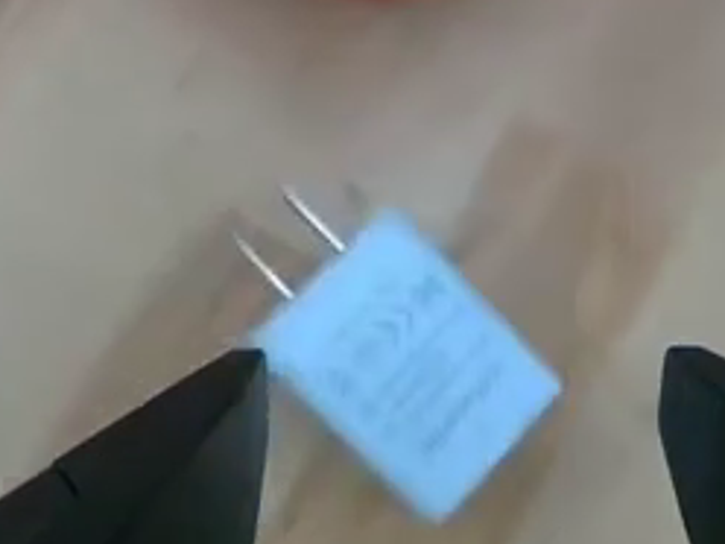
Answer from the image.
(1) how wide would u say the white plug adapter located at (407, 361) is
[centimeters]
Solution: 4.9
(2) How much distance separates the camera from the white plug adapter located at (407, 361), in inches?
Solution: 6.7
